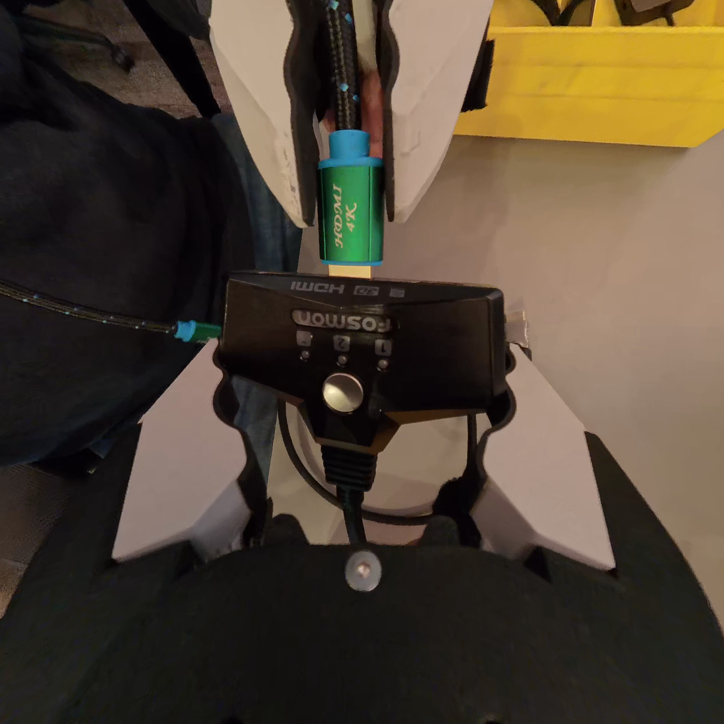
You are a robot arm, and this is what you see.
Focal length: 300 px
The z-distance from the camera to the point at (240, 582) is 0.048 meters.
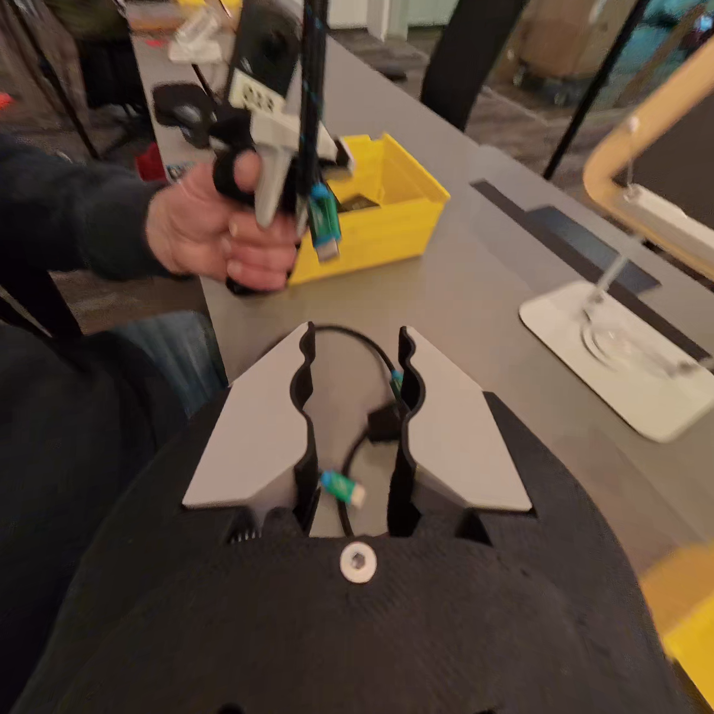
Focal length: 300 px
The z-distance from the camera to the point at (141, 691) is 0.037 meters.
